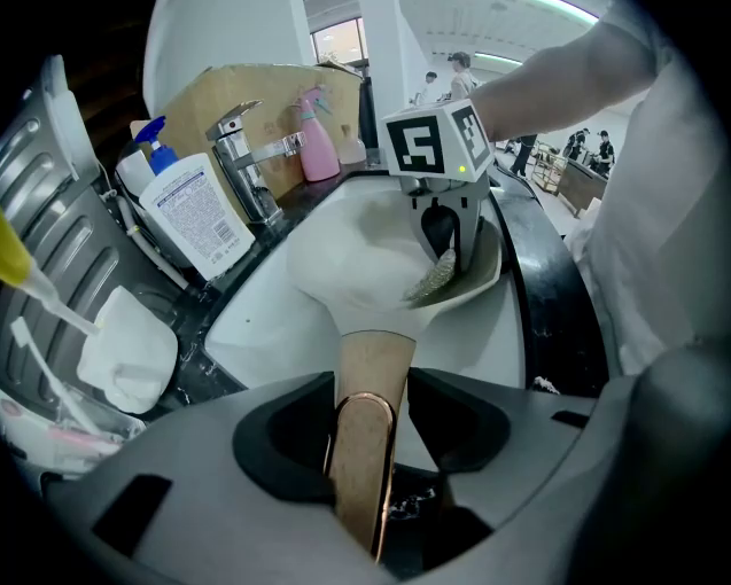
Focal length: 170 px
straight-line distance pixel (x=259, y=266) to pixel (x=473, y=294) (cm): 25.6
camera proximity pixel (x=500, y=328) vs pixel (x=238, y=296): pixel (x=500, y=328)
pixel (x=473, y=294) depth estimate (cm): 14.0
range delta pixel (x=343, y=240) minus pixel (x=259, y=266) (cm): 7.7
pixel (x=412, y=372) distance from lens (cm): 9.2
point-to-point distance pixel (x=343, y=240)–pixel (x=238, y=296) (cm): 18.7
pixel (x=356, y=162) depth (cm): 41.4
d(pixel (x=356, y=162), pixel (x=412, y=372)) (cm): 52.1
